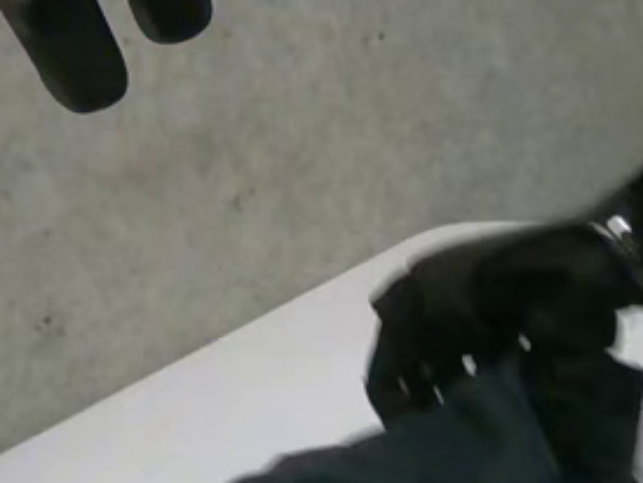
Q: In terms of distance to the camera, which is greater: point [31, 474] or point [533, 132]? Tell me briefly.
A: The farther one is point [533, 132].
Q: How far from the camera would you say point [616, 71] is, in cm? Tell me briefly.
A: Roughly 124.2 centimeters.
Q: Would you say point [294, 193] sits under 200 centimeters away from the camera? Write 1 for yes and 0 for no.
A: 1
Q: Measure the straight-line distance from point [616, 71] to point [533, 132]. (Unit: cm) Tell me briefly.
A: My estimate is 20.8 centimeters.
